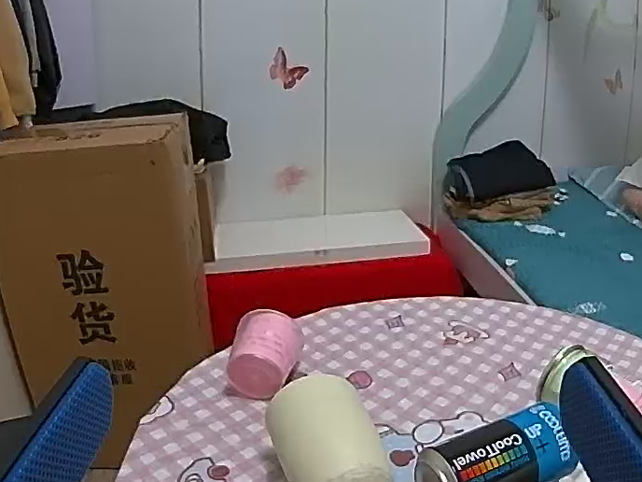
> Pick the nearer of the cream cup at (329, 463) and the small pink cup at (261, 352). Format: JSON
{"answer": "cream cup"}
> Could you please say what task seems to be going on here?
The gripper seems to be getting ready to handle the items on the round table.
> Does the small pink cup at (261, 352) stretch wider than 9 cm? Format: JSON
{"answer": false}
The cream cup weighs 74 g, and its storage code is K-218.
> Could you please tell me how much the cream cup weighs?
74 g
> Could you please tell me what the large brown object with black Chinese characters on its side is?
It is a cardboard box.
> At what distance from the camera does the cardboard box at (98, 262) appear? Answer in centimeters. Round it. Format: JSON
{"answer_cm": 112}
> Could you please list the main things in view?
Cups, canisters, table, cardboard box, bed, folded clothes
